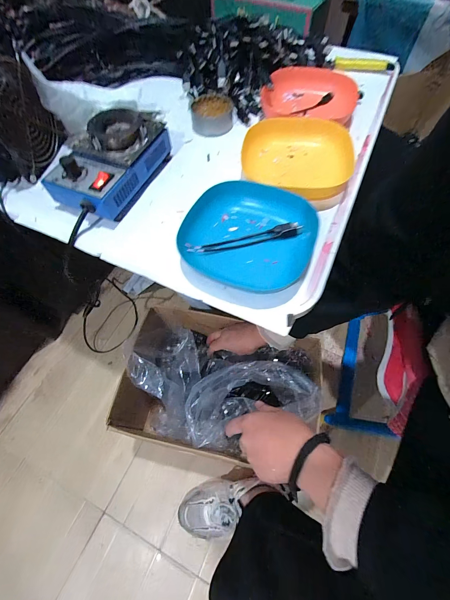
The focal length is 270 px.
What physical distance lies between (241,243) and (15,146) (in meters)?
0.314

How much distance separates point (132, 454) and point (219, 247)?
2.066ft

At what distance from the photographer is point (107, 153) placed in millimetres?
331

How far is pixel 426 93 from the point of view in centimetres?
71.6

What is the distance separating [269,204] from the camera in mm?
321

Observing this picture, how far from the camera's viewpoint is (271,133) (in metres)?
0.379

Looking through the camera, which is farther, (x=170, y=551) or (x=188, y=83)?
(x=170, y=551)

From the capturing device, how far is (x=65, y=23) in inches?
17.48

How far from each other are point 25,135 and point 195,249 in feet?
0.922

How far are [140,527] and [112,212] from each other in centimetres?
69.3

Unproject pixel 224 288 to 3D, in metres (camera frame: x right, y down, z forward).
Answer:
(-0.001, -0.012, 0.283)

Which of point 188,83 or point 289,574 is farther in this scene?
point 188,83

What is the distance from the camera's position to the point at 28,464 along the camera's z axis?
66.9 centimetres

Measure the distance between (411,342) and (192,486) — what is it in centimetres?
57.1

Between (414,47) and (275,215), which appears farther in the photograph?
(414,47)

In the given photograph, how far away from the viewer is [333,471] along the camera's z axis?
0.828ft

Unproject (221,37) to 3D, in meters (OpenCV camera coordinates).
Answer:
(-0.006, -0.432, 0.442)

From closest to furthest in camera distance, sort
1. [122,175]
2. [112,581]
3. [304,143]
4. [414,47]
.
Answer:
[122,175] < [304,143] < [112,581] < [414,47]

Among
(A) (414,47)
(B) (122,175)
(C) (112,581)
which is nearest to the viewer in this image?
(B) (122,175)

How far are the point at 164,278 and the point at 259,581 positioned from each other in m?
0.425

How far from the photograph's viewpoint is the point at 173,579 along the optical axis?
1.871ft

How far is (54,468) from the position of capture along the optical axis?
66.6cm

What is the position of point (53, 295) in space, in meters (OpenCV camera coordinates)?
(-0.468, -0.011, 0.734)
